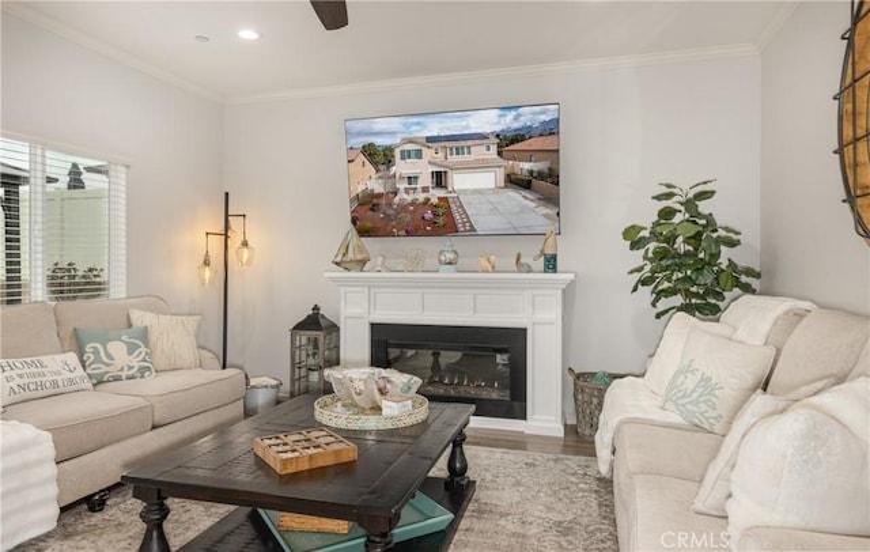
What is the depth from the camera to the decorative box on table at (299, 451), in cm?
195.0
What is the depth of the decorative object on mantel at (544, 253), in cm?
395.5
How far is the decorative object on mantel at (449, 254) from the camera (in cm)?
414.5
